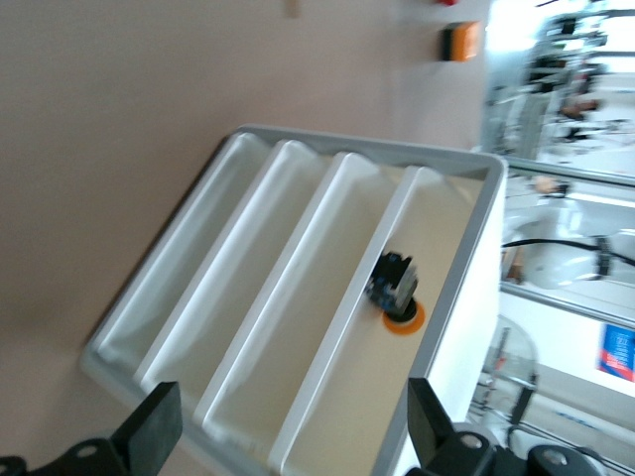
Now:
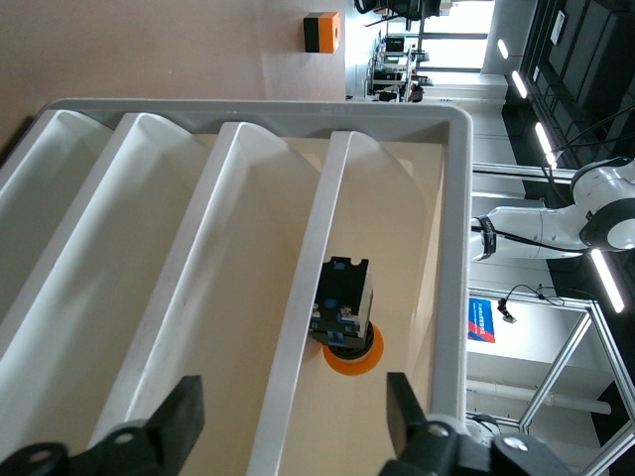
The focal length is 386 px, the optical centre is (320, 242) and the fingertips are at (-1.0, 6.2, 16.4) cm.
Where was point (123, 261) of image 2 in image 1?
[266, 234]
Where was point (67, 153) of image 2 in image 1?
[243, 162]
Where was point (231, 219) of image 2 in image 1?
[335, 215]
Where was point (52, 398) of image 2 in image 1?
[219, 308]
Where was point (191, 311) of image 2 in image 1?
[301, 271]
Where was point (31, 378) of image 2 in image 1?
[211, 294]
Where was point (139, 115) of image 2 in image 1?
[287, 142]
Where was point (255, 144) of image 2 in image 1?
[357, 168]
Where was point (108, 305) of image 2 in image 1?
[254, 260]
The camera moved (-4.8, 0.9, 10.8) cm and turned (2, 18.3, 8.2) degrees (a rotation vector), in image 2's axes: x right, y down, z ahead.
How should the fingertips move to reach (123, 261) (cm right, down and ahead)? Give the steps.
Same point in image 1: (266, 234)
Lens distortion: small
With the camera's turn undone = (266, 234) rotated by (-2, -18.3, -8.2) degrees = (130, 266)
Shift in x = 130 - 123 = 7 px, too small to triangulate
Estimated depth ≈ 23.9 cm
Right of the camera = (x - centre x) * depth / focal length = (123 - 320) * 23.9 / 386 = -12.2 cm
Down from the camera = (y - centre y) * depth / focal length = (261 - 242) * 23.9 / 386 = 1.2 cm
From the fingertips = (right, down, depth) - fingertips = (-12.2, 1.2, 23.9) - (-1.0, 6.2, 16.4) = (-11.2, -5.0, 7.5) cm
Would closing now pinch that exact spot? no
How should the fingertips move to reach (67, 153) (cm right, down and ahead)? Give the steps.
Same point in image 1: (243, 162)
Lens distortion: small
With the camera's turn undone = (243, 162) rotated by (-2, -18.3, -8.2) degrees = (91, 189)
Shift in y = 189 - 153 = 36 px
Pixels from centre = 189 - 242 = -53 px
Depth = (focal length * move down - pixels from centre * move ahead) / shift = (386 * 0.9 - (-53) * 10.8) / 36 = (347.4 - (-572.4)) / 36 = 919.8 / 36 = 25.5 cm
Right of the camera ≈ -16.9 cm
Down from the camera ≈ -6.0 cm
From the fingertips = (right, down, depth) - fingertips = (-16.9, -6.0, 25.5) - (-1.0, 6.2, 16.4) = (-15.9, -12.2, 9.1) cm
Would closing now pinch that exact spot? no
